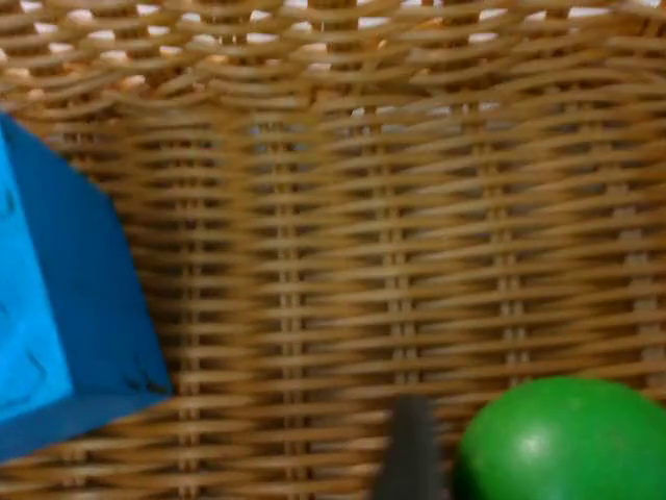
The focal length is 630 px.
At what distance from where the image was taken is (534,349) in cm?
14.5

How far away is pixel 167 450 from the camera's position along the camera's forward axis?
0.142 meters

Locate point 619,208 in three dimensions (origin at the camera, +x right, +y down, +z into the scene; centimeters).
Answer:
(6.8, -1.4, 15.2)

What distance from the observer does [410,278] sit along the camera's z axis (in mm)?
151

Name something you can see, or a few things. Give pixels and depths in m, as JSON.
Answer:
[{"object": "green ball", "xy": [567, 443], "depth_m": 0.108}]

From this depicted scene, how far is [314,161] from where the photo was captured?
156mm

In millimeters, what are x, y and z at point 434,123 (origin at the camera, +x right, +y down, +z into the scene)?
(25, -36, 158)

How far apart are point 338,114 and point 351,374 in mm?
65

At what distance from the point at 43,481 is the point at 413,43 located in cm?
13.0

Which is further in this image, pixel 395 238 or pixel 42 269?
pixel 395 238

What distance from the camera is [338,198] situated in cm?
15.5

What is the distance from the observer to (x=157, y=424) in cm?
14.3

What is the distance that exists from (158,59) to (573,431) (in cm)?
11.9

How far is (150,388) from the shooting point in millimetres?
127

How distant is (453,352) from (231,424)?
5.3 cm

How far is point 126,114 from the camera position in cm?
15.8

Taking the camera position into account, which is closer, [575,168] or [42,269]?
[42,269]
